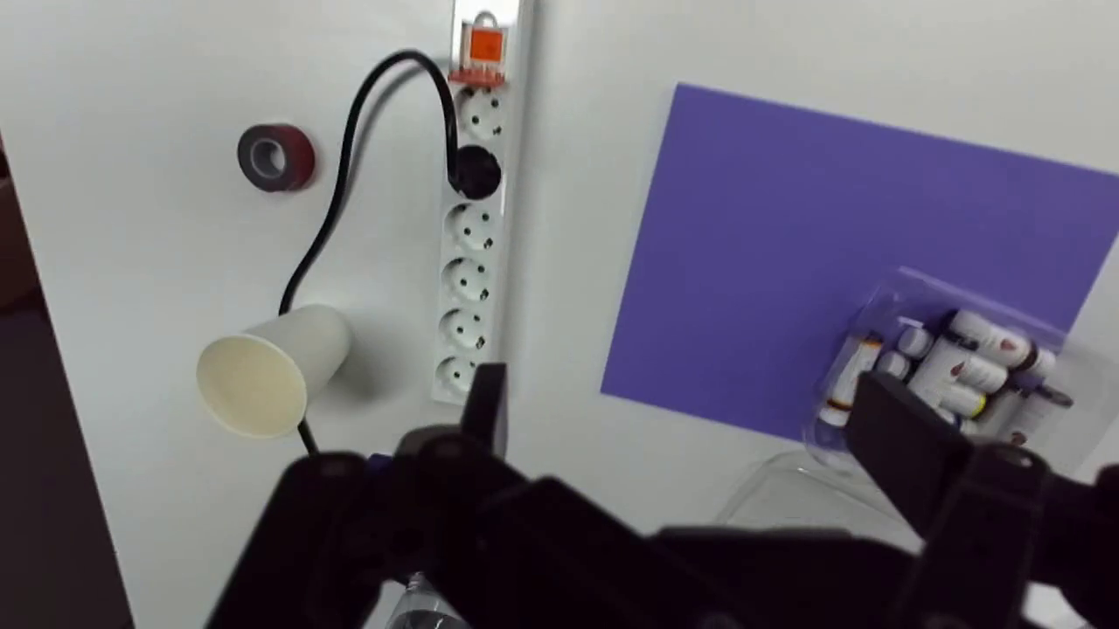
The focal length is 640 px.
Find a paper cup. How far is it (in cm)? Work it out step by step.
Position in the image: (269, 365)
Edge pixels: (260, 324), (298, 423)
Span in pixels = √((298 − 260)² + (423 − 324)²) = 106 px
Real span ≈ 8.0 cm
Depth = focal length × real span / span in pixels = 640 × 8.0 / 106 = 48.3 cm
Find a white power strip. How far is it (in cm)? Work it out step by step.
Position in the image: (476, 221)
Edge pixels: (441, 196), (511, 203)
Span in pixels = √((511 − 441)² + (203 − 196)²) = 70 px
Real span ≈ 5.5 cm
Depth = focal length × real span / span in pixels = 640 × 5.5 / 70 = 50.3 cm
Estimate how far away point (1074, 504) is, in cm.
11.2
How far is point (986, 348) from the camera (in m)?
0.47
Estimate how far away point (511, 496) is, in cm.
9.5
